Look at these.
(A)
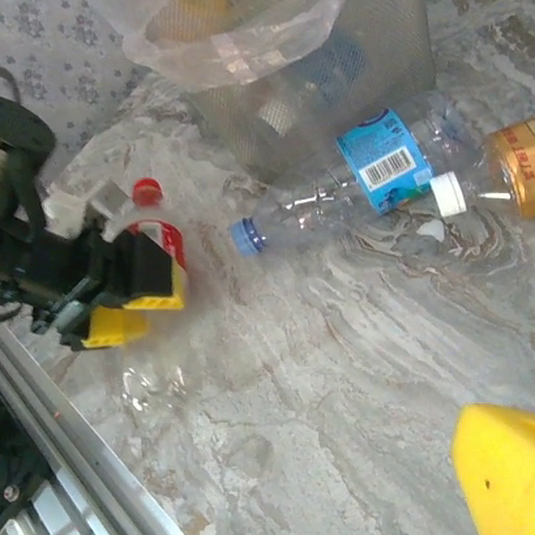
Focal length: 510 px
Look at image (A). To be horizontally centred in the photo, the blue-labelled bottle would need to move left.
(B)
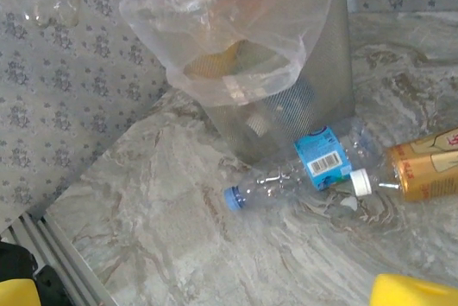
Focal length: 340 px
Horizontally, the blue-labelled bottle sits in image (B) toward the right.
